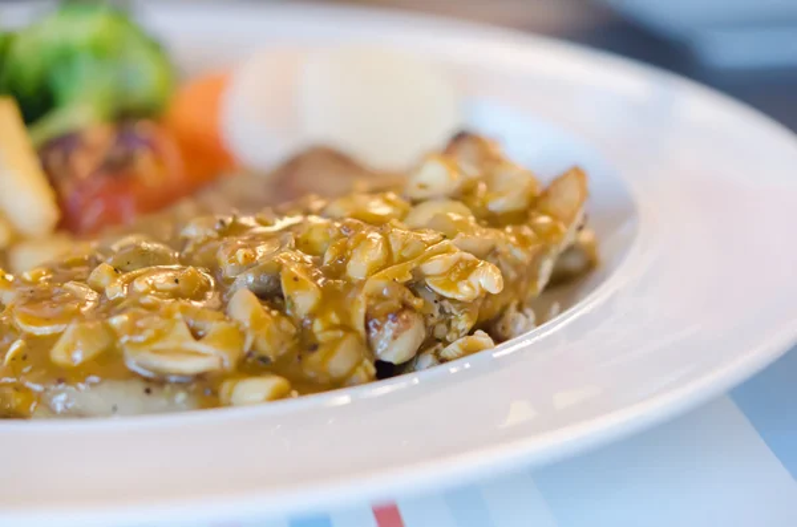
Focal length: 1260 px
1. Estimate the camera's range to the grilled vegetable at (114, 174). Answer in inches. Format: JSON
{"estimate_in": 12.5}
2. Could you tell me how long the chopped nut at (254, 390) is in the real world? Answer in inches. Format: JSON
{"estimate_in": 0.5}
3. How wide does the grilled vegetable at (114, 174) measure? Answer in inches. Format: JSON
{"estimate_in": 1.3}
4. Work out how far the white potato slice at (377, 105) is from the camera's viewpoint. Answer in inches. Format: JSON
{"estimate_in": 13.2}
